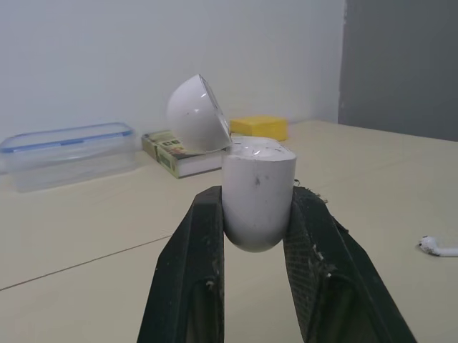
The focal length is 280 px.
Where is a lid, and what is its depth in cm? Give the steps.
Position in the image: (197, 123)
Endpoints: (180, 86), (211, 151)
Apparent size = √((211 − 180)² + (151 − 86)²) = 72 px
Physical size ≈ 1.9 cm
Depth = focal length × physical size / apparent size = 280 × 1.9 / 72 = 7.4 cm
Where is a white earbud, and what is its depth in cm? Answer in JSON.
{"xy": [428, 244], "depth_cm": 24.4}
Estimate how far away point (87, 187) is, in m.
0.466
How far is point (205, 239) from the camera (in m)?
0.066
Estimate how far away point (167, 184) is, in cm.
44.9
